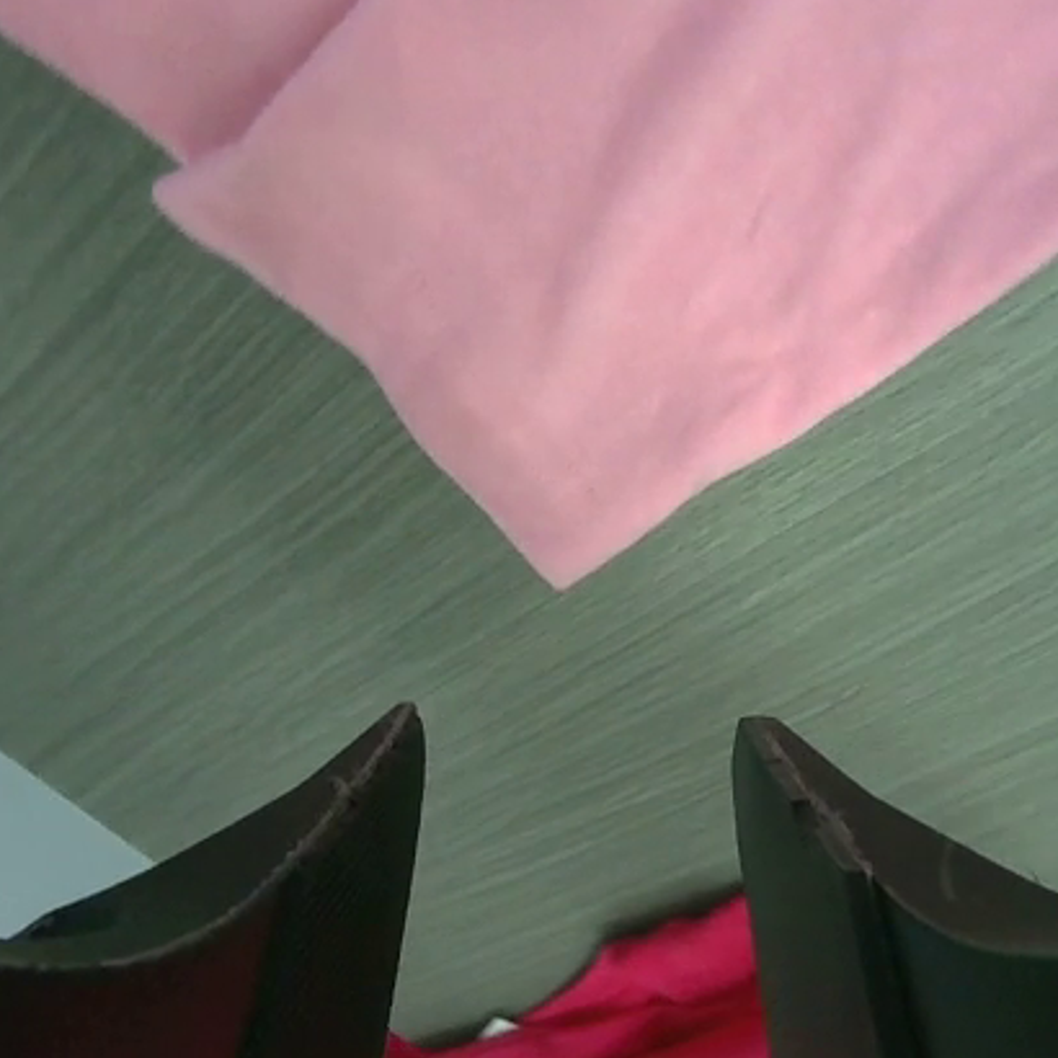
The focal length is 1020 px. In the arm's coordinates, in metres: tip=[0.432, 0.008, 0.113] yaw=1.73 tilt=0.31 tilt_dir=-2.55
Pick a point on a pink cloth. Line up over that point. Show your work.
Pink cloth: at (620, 225)
Where the gripper would land: (646, 442)
Error right in the image ≈ -0.007 m
Error up in the image ≈ 0.047 m
Image right, in the arm's axes = (cos(yaw), sin(yaw)) = (cos(1.73), sin(1.73)) = (-0.159, 0.987)
Image up, in the arm's axes = (-sin(yaw), cos(yaw)) = (-0.987, -0.159)
Move = error right · image right + error up · image up = -0.007 · (-0.159, 0.987) + 0.047 · (-0.987, -0.159) = (-0.045, -0.014) m
New position = tip + move = (0.432, 0.008) + (-0.045, -0.014) = (0.387, -0.006) m
Distance to move = √((-0.045)² + (-0.014)²) = 0.047 m
Lined up to begin with (within 0.02 m)? 0.047 ≥ 0.02, so no
